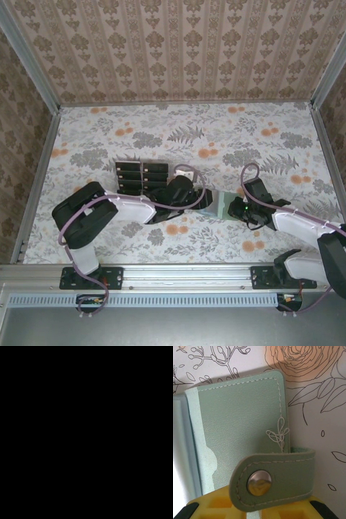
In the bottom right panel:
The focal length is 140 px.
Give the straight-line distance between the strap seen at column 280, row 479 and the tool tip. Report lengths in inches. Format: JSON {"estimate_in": 1.7}
